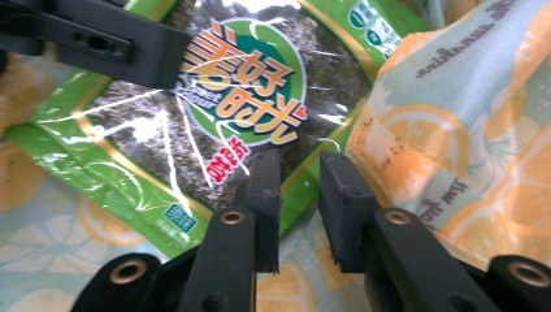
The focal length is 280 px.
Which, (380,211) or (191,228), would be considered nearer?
(380,211)

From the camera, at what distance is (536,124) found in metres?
0.083

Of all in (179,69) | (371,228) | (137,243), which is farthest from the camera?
(137,243)

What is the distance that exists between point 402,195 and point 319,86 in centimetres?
7.7

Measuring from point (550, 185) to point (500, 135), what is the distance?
0.059 ft

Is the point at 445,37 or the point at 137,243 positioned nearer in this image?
the point at 445,37

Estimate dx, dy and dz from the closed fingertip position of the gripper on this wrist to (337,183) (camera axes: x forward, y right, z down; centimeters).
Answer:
(-3.4, 0.8, -0.1)

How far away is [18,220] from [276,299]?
0.132 metres

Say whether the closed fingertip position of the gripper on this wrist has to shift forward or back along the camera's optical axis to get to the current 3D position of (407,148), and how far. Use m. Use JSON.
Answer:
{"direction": "back", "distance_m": 0.032}

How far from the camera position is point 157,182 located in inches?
5.13

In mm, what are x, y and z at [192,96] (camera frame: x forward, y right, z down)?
(130, -37, -28)

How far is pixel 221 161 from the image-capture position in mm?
131

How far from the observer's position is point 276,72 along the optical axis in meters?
0.132

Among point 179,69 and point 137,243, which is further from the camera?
point 137,243

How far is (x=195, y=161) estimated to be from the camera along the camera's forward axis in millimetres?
131

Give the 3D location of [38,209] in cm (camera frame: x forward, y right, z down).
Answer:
(14.0, -11.8, 2.7)

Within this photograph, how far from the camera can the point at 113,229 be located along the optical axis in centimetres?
14.3

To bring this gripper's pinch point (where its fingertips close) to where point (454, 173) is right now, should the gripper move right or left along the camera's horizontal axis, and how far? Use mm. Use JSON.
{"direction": "right", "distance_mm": 40}

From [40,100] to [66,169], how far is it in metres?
0.036

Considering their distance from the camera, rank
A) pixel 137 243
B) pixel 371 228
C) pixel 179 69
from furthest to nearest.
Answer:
pixel 137 243
pixel 179 69
pixel 371 228

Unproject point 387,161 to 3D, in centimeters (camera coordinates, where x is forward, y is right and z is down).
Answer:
(7.8, 3.2, 0.1)

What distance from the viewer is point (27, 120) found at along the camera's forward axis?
0.436ft

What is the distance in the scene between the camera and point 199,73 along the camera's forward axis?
5.07 inches

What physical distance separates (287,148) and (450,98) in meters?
0.072

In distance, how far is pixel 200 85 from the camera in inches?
5.10

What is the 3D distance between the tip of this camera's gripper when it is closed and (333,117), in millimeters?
38

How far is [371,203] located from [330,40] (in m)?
0.089
